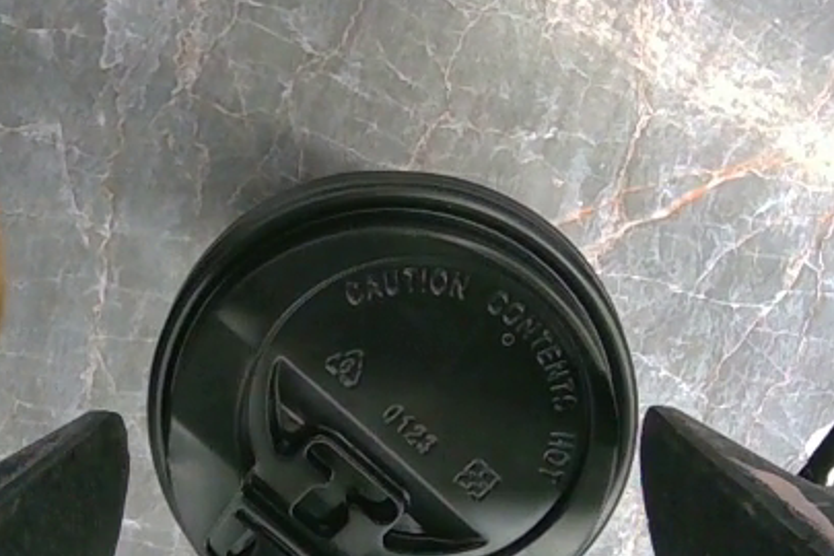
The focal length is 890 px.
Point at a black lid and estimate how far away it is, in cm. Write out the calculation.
Position in the image: (392, 410)
Edges: (199, 548), (581, 262)
Size in the image = √((581 - 199)² + (548 - 262)²) = 477 px
Actual size ≈ 8.5 cm
Depth = focal length × actual size / size in the image = 890 × 8.5 / 477 = 15.9 cm
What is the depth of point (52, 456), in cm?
11.8
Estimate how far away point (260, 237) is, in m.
0.15
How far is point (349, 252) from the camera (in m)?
0.15
